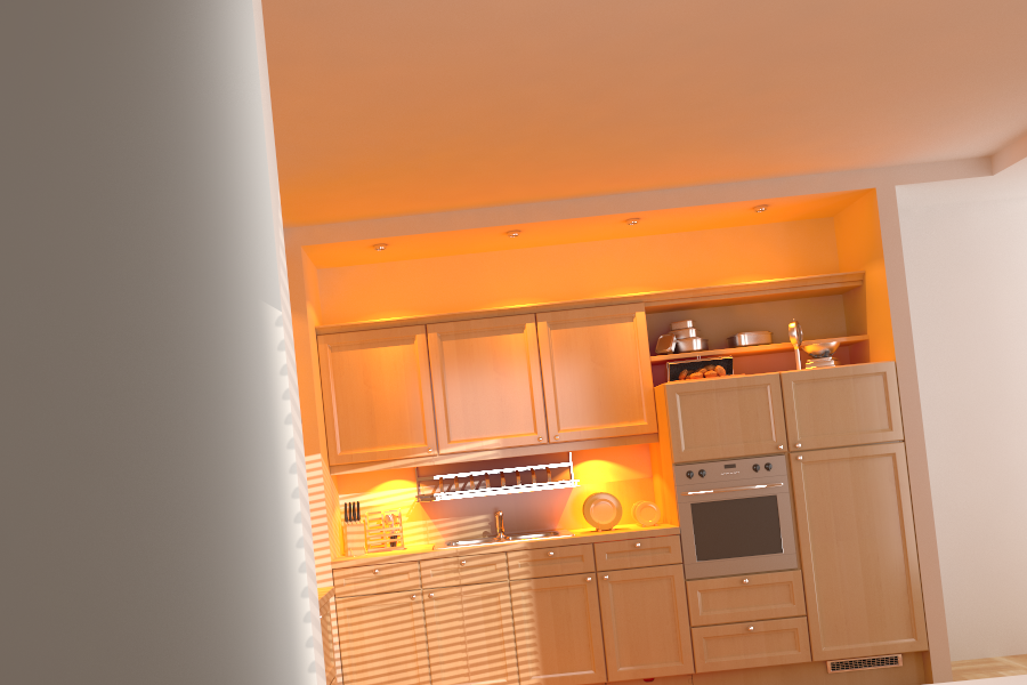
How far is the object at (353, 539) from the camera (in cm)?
547.0
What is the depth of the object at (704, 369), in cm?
543.4
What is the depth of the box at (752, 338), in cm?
568.9
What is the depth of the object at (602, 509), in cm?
544.2
